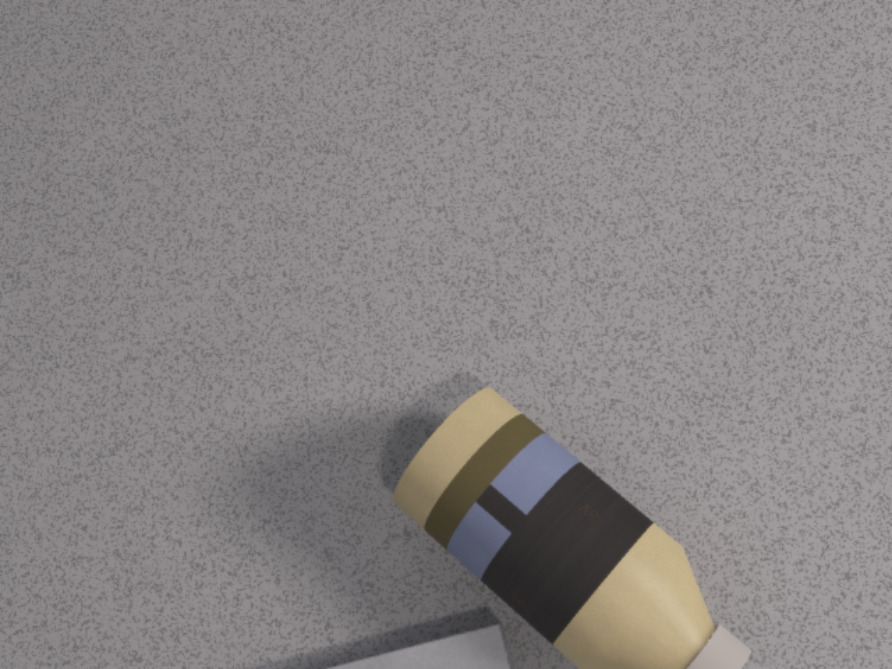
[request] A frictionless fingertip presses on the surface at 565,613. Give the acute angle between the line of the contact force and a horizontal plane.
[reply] 52 degrees
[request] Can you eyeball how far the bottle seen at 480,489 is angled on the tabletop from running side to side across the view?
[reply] 41 degrees
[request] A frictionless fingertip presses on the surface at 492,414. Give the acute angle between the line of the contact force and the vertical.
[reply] 43 degrees
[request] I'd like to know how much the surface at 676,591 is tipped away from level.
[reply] 44 degrees
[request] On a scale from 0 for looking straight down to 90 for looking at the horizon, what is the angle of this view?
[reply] 17 degrees
